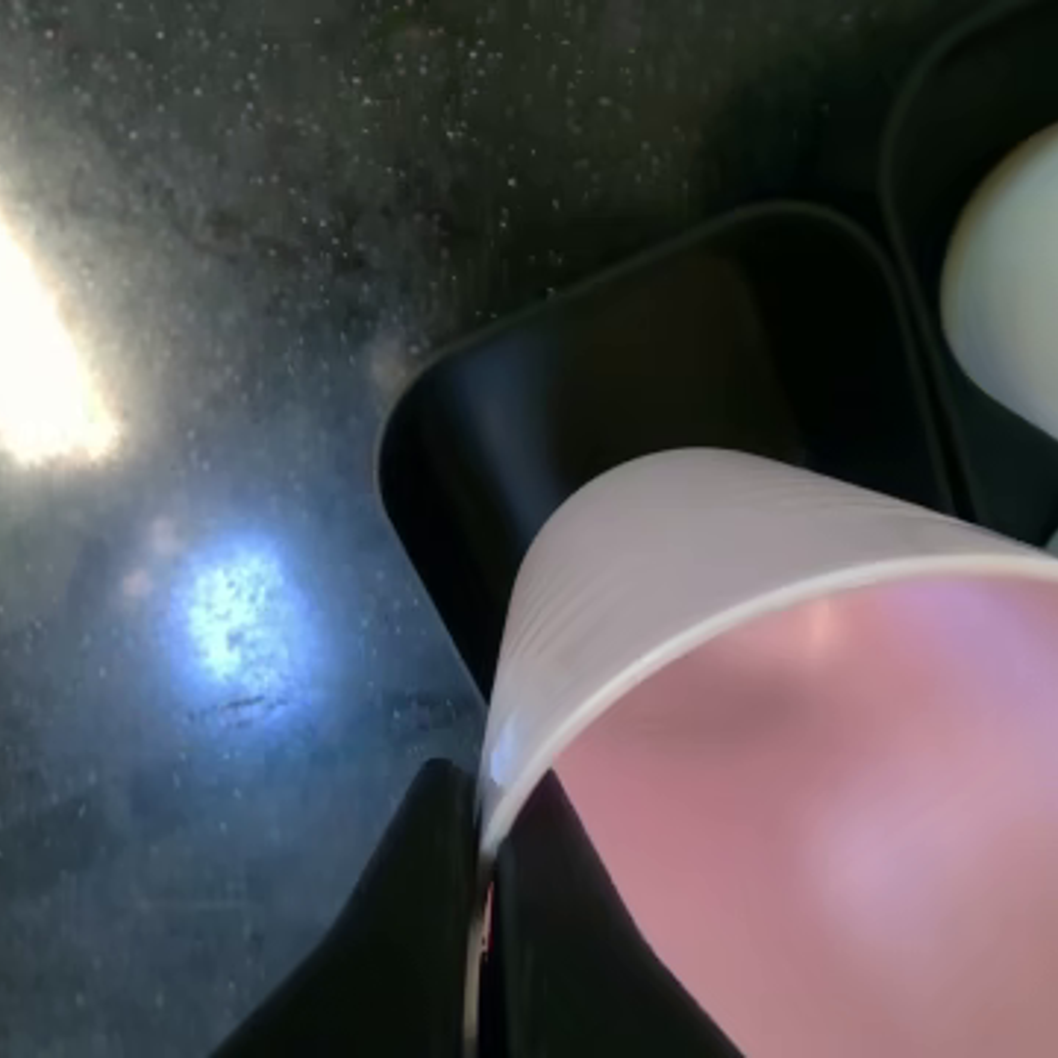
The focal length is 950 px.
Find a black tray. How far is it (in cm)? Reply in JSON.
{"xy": [730, 348], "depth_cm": 19.8}
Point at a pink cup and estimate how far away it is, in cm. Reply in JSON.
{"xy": [959, 783], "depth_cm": 13.6}
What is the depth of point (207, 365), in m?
0.191
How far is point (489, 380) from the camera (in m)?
0.196
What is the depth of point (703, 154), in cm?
18.6
